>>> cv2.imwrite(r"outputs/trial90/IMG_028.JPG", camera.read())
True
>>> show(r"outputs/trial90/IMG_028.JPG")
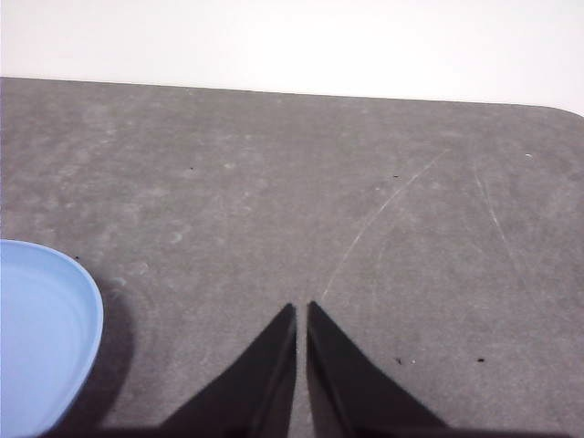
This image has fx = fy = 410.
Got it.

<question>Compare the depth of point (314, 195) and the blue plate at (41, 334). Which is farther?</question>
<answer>Point (314, 195).</answer>
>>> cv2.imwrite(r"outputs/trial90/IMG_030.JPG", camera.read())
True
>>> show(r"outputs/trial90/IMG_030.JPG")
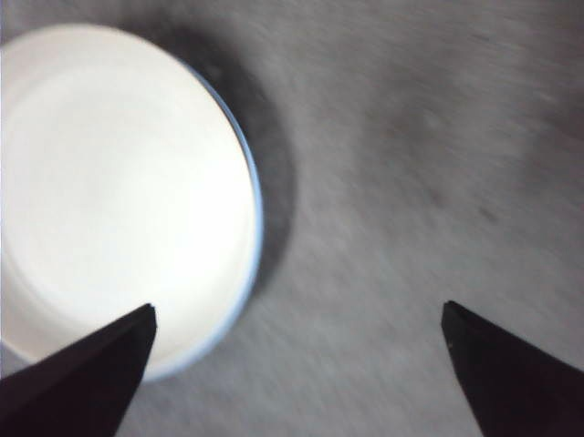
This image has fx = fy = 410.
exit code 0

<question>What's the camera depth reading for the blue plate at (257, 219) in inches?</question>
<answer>Approx. 8.7 inches.</answer>
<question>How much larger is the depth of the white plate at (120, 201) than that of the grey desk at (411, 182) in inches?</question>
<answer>Approx. 1.7 inches.</answer>
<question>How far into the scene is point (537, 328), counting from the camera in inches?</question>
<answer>Approx. 7.8 inches.</answer>
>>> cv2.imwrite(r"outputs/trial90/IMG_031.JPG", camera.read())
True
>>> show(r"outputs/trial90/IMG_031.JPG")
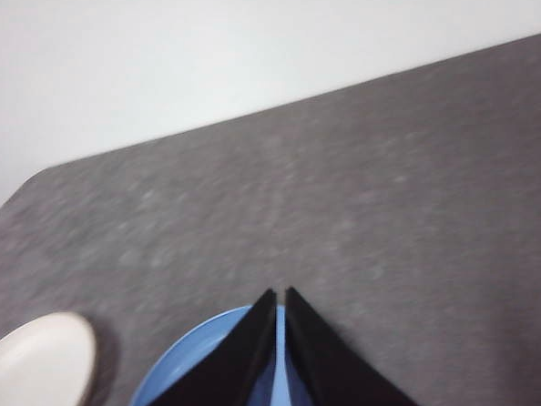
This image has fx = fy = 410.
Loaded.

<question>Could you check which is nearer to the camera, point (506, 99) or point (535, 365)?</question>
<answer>Point (535, 365).</answer>
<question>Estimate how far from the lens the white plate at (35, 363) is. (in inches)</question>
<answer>Approx. 18.6 inches.</answer>
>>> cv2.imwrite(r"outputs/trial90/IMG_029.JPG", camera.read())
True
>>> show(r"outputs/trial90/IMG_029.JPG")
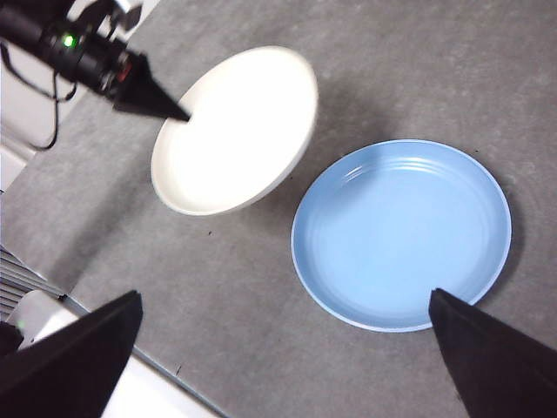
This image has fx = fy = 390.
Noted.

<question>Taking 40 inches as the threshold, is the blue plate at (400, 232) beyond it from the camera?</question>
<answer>No.</answer>
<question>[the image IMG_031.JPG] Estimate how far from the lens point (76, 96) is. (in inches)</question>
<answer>Approx. 32.2 inches.</answer>
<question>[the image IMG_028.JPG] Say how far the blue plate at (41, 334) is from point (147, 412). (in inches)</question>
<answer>Approx. 3.5 inches.</answer>
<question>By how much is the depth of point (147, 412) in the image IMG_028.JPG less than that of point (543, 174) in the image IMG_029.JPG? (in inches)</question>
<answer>5.8 inches.</answer>
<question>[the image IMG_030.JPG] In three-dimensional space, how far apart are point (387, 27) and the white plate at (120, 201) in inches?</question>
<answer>Approx. 7.1 inches.</answer>
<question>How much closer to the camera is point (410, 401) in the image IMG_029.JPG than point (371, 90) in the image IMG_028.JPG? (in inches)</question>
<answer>14.8 inches.</answer>
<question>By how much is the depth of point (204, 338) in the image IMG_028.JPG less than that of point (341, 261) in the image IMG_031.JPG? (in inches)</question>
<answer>6.2 inches.</answer>
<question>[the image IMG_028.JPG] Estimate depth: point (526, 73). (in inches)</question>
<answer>Approx. 27.0 inches.</answer>
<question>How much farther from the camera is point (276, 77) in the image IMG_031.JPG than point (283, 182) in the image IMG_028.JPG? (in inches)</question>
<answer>11.0 inches.</answer>
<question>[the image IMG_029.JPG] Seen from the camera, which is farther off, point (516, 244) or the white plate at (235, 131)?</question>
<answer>The white plate at (235, 131).</answer>
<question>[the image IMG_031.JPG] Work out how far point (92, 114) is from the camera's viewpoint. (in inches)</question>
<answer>Approx. 33.1 inches.</answer>
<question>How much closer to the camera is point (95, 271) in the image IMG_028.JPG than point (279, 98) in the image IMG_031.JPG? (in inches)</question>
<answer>17.2 inches.</answer>
